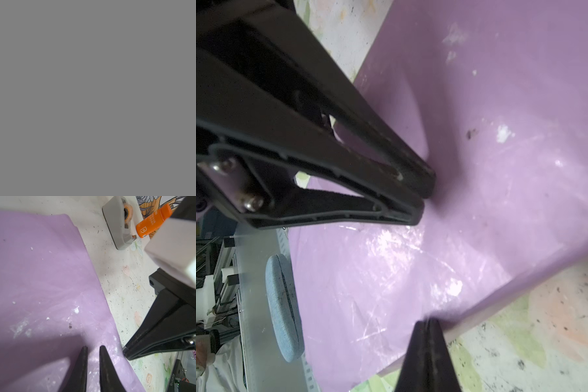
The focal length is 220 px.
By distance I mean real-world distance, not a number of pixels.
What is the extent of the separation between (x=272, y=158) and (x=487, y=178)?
2.69 inches

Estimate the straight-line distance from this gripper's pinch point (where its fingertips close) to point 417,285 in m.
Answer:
0.019

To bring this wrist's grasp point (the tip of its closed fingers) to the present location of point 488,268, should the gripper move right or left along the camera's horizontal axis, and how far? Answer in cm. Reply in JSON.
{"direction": "right", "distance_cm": 1.9}

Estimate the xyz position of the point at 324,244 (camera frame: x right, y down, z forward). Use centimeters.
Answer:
(-4.4, 3.1, 15.7)

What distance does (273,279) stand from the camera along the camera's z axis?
0.373 meters

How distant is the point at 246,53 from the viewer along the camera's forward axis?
8.6cm

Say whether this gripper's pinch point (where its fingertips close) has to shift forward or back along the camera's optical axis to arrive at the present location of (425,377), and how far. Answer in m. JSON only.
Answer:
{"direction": "back", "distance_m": 0.030}

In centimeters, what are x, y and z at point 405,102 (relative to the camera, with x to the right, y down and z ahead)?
(0.7, -4.0, 10.4)

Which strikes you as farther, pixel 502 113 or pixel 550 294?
pixel 550 294

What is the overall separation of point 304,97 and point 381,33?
56 mm

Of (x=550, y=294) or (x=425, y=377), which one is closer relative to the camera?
(x=425, y=377)

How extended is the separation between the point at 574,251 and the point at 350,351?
12.5 cm

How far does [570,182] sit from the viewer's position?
5.3 centimetres

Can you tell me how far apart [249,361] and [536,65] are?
82.4 centimetres

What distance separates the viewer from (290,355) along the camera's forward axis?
33.2 cm

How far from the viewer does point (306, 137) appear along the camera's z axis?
0.237ft

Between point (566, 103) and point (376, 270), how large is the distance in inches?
4.03

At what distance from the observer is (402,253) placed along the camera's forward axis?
0.337 feet

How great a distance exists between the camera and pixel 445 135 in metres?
0.087

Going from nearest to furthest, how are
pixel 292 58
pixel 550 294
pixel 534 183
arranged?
pixel 534 183, pixel 292 58, pixel 550 294

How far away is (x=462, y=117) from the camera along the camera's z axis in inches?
3.20

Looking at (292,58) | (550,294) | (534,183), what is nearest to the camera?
(534,183)

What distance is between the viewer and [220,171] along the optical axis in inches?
3.24

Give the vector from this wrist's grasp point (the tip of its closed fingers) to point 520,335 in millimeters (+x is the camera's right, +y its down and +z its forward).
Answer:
(69, 29, 36)

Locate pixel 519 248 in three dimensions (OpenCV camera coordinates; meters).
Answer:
(0.040, 0.016, 0.062)

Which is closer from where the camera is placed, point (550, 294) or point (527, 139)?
point (527, 139)

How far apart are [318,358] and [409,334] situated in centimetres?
9.6
